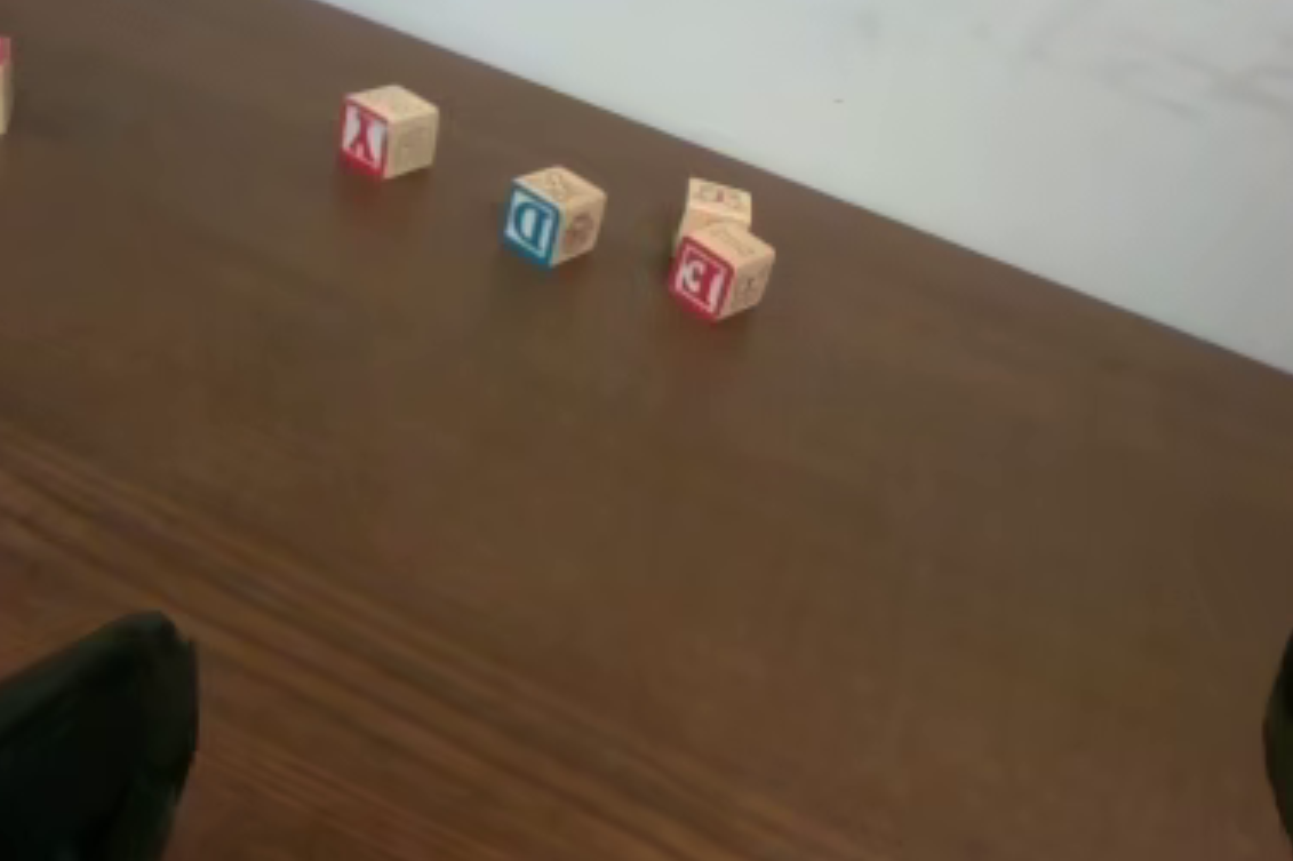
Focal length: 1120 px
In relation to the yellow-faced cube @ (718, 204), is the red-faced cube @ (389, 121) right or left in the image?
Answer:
Left.
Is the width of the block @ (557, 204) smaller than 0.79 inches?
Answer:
No.
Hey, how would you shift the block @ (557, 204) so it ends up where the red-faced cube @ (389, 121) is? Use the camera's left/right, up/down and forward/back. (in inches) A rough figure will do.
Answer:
Left: 3 inches; up: 1 inch; forward: 1 inch.
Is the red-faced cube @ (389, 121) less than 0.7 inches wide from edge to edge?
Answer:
No.
